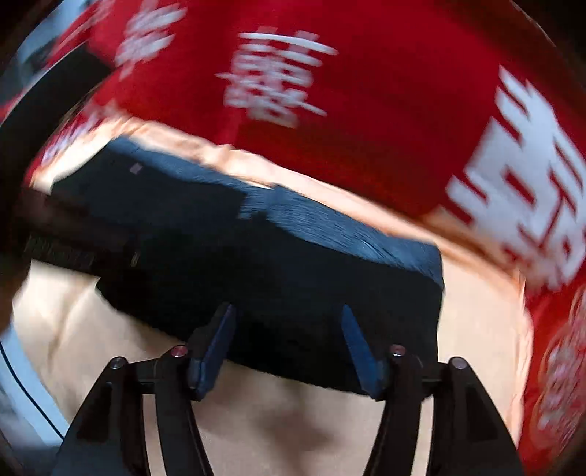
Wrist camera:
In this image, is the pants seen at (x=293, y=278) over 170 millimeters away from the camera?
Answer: yes
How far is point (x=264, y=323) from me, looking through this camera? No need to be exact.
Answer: ~209 millimeters
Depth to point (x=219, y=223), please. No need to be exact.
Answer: ~263 millimeters
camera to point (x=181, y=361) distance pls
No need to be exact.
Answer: ~73 millimeters
